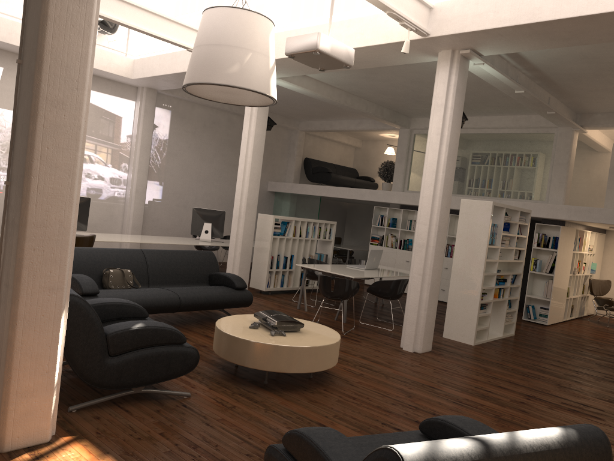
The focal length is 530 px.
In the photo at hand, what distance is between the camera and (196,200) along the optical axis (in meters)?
17.1

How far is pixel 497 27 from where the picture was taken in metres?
7.43

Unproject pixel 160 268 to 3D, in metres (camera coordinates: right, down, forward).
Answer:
(-2.52, 0.65, 9.16)

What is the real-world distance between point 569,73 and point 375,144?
12.2 metres

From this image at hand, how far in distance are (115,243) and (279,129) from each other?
7.36 m

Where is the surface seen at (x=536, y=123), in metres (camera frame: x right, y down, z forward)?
(6.03, -2.81, 13.95)

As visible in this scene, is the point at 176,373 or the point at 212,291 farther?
the point at 212,291

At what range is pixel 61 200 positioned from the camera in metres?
4.19

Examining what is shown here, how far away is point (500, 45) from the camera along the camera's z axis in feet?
26.8

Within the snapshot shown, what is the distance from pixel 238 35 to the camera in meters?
7.17

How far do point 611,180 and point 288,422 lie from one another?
11.5 metres

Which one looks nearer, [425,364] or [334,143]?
[425,364]

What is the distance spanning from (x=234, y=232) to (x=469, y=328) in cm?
539

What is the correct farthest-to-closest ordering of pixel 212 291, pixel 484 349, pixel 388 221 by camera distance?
pixel 388 221 → pixel 484 349 → pixel 212 291

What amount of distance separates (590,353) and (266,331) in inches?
288

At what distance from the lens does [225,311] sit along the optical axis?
9.60m

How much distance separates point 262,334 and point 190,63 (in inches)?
152

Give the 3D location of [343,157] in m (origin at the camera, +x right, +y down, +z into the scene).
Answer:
(1.55, -3.06, 22.36)

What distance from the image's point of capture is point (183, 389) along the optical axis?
19.3 feet

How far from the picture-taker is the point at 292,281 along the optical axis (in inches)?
521

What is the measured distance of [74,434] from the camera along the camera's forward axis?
4.53m

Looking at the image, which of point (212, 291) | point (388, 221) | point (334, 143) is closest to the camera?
point (212, 291)

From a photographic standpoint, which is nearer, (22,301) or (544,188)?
(22,301)
